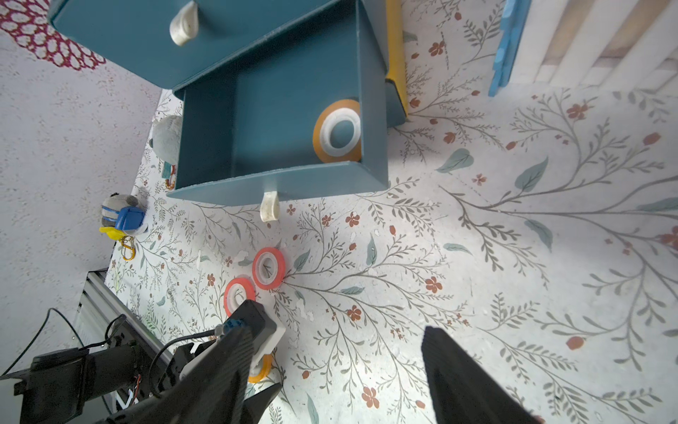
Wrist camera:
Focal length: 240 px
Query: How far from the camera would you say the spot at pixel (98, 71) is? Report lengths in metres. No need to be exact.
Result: The distance from the camera to the spot at pixel (98, 71) comes out to 0.54 meters.
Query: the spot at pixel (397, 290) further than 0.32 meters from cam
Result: no
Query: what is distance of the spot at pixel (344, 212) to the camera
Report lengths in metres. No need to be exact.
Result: The z-distance from the camera to the spot at pixel (344, 212) is 0.29 meters.
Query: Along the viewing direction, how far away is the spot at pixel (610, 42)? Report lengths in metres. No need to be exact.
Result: Seen from the camera, the spot at pixel (610, 42) lies at a depth of 0.16 meters.
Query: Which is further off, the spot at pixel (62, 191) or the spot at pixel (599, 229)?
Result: In terms of distance to the camera, between the spot at pixel (62, 191) and the spot at pixel (599, 229) the larger belongs to the spot at pixel (62, 191).
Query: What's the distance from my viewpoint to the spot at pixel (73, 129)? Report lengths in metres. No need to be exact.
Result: The distance between the lens and the spot at pixel (73, 129) is 0.53 meters.
